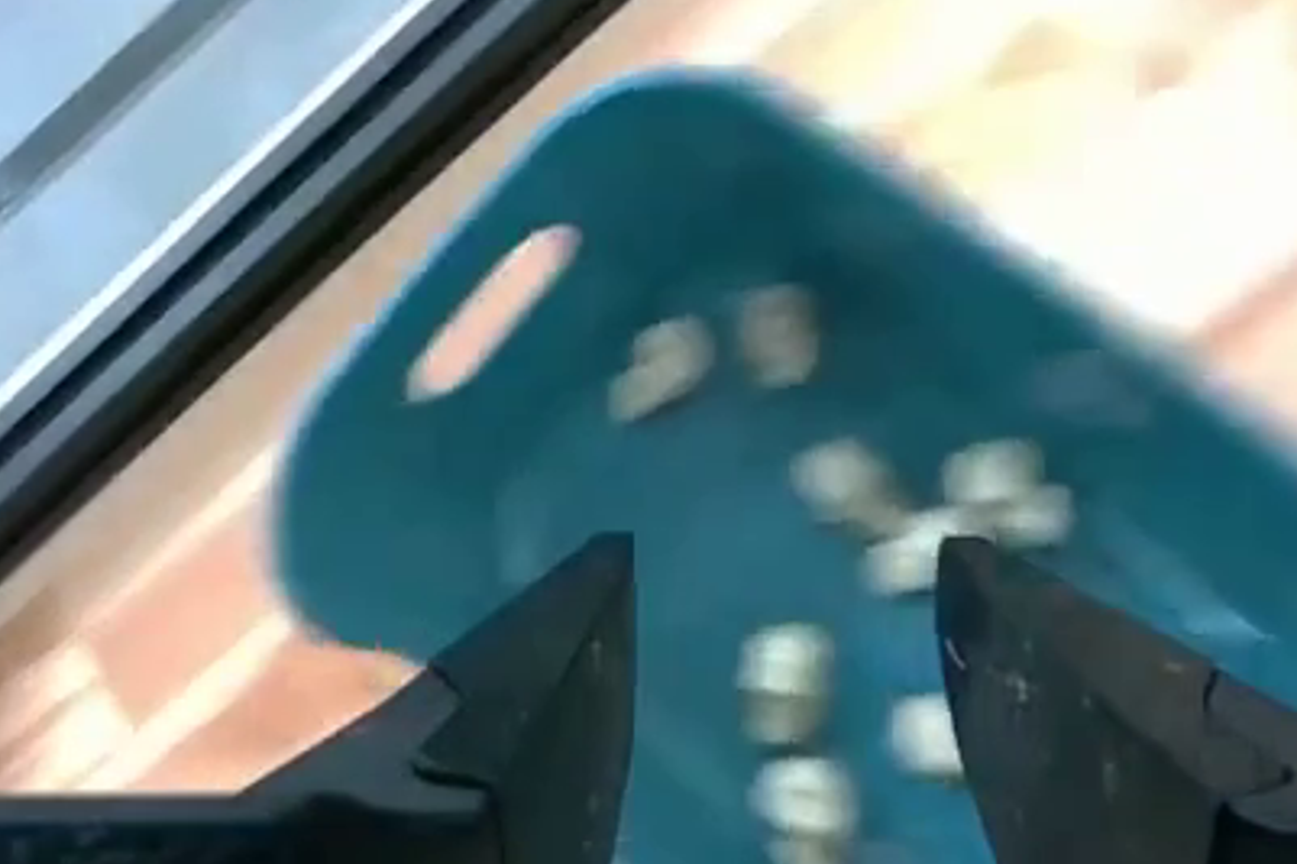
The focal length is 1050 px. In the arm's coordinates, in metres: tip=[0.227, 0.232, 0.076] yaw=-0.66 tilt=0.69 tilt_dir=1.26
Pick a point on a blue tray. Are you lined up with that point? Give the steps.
Blue tray: at (1172, 551)
Spot straight below the gripper: (878, 634)
Gap right in the picture: about 0.048 m
Gap up in the picture: about 0.012 m
Picture right, in the arm's axes = (cos(yaw), sin(yaw)) = (cos(-0.66), sin(-0.66)) = (0.790, -0.613)
Picture up, in the arm's axes = (-sin(yaw), cos(yaw)) = (0.613, 0.790)
Move = gap right * picture right + gap up * picture up = 0.048 * (0.790, -0.613) + 0.012 * (0.613, 0.790) = (0.045, -0.020) m
Goal = tip + move = (0.227, 0.232) + (0.045, -0.020) = (0.272, 0.212) m
Distance to move = sqrt(0.045^2 + (-0.020)^2) = 0.049 m
Lined up (within 0.02 m)? 0.049 >= 0.02, so no
